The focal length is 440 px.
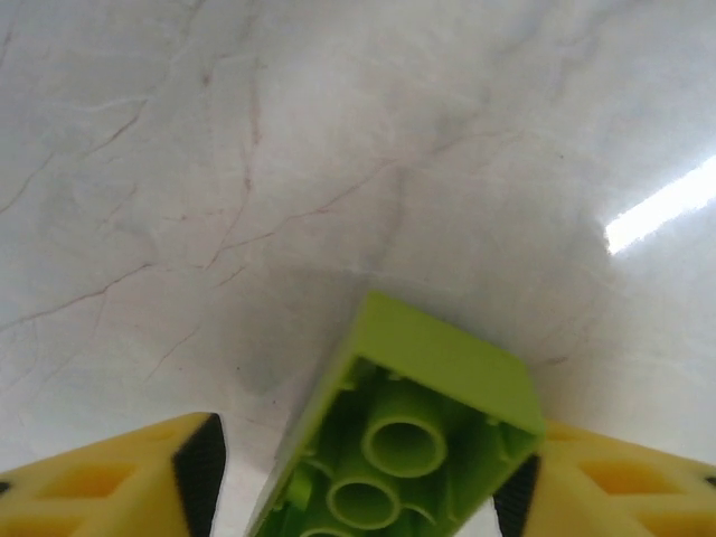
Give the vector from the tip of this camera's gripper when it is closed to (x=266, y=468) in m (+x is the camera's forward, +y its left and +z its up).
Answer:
(0.016, 0.022, -0.014)

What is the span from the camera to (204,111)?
0.246 feet

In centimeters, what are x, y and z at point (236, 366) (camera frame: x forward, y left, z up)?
(9.7, 2.5, -2.1)

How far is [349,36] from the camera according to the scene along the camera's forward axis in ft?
0.220

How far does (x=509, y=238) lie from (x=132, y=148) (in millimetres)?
70

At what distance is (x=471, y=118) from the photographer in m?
0.069

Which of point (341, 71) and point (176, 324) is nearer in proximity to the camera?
point (341, 71)

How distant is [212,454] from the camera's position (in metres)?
0.086

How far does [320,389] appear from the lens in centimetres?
8.1

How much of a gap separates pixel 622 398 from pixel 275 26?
92mm

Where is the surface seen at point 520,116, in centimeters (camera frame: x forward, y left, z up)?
(6.8, -2.6, 2.4)

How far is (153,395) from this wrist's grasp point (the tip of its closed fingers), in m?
0.050

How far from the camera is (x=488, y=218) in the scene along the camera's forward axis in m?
0.075

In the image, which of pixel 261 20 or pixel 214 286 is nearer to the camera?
pixel 261 20

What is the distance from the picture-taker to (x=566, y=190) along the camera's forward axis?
0.071 m

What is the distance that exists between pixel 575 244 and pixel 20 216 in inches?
4.24

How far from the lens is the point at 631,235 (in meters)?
0.073

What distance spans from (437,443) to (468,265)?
0.031 m

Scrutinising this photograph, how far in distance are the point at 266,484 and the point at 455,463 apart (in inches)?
1.76

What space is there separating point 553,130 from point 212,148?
5.7 cm

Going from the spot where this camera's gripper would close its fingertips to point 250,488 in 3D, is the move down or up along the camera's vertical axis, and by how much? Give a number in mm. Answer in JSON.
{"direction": "down", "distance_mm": 21}

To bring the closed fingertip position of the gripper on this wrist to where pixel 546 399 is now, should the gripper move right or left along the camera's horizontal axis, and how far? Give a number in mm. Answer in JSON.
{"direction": "right", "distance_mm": 39}

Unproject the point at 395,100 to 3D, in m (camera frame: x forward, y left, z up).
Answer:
(0.070, -0.007, 0.027)

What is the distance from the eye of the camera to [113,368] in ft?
0.338
